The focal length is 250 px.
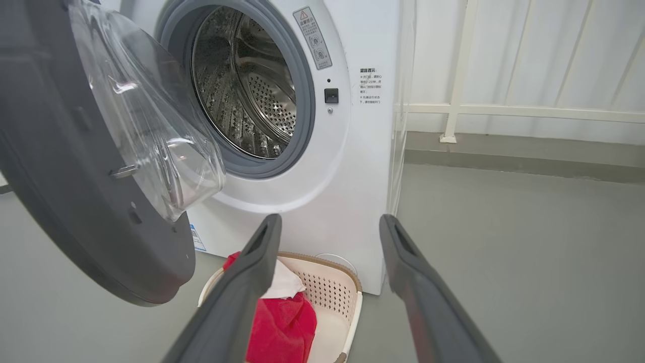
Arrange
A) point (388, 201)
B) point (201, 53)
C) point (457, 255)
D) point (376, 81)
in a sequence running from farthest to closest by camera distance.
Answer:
1. point (457, 255)
2. point (201, 53)
3. point (388, 201)
4. point (376, 81)

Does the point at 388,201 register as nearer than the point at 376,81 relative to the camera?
No

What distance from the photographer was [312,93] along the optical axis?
39.8cm

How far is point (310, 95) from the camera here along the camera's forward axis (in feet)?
1.31

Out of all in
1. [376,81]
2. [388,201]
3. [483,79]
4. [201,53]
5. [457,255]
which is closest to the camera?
[376,81]

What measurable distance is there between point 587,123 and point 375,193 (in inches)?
50.07

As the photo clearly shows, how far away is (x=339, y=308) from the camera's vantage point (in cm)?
51.9

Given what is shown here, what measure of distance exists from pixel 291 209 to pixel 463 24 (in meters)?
1.04

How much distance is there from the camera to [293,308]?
0.48 meters

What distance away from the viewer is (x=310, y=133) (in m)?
0.44

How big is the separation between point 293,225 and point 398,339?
0.32 meters

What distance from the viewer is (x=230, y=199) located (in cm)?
58.9

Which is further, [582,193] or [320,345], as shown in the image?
[582,193]

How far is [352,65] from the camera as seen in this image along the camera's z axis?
0.34 metres

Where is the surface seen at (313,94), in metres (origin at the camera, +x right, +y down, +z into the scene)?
(-0.009, -0.144, 0.399)

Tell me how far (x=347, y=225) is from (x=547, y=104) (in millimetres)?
1134

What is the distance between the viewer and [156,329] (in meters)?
0.55

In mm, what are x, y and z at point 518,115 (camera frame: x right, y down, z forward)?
(843, -284, 1005)

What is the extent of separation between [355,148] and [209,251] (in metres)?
0.57

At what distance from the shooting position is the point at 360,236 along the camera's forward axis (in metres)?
0.48

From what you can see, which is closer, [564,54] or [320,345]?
[320,345]

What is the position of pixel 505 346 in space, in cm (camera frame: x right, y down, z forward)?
(36.8, 32.1, 46.4)

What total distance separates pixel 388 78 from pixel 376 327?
0.49 m
